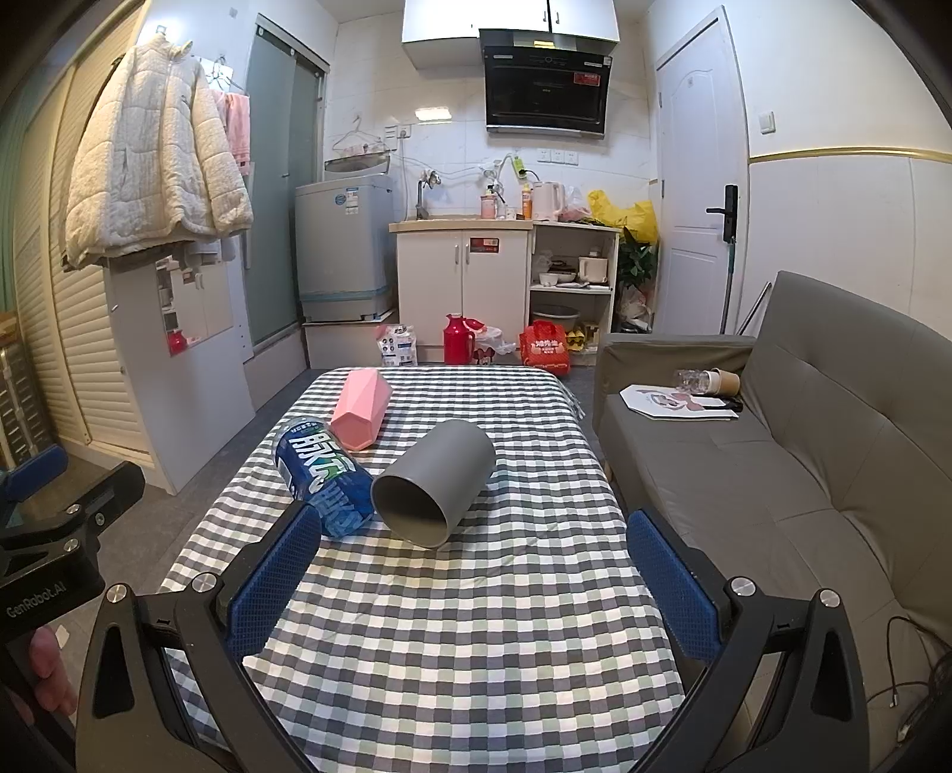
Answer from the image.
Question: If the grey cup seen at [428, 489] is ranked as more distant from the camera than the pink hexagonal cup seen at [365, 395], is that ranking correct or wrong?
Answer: wrong

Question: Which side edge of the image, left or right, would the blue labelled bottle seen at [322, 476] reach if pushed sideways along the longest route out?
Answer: right

